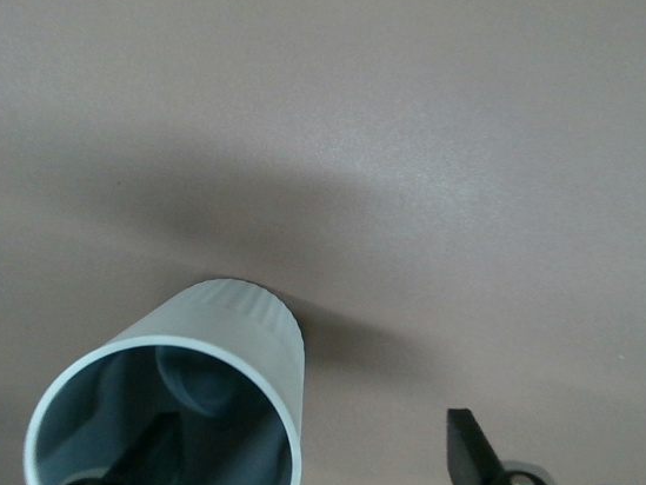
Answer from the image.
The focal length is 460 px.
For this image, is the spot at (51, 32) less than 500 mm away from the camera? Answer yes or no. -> Yes
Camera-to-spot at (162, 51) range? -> Approximately 209 mm
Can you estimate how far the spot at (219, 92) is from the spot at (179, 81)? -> Approximately 18 mm
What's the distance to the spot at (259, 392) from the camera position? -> Approximately 220 mm
